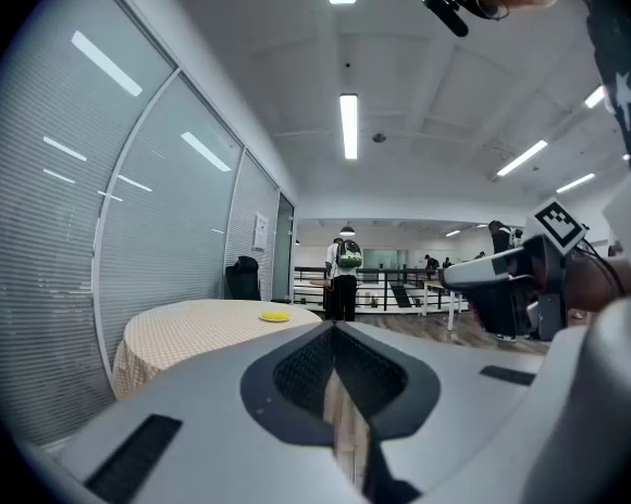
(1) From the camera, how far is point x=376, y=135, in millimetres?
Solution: Estimated at 1832 millimetres.
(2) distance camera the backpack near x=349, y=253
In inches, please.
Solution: Depth: 81.7 inches.
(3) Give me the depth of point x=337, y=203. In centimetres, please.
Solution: Point x=337, y=203 sits about 345.8 centimetres away.
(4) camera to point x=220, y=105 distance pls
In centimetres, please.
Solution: About 112.6 centimetres from the camera.
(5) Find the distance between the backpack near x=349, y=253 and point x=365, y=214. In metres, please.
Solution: Roughly 1.620 metres in a straight line.
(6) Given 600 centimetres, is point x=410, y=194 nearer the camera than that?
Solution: Yes.
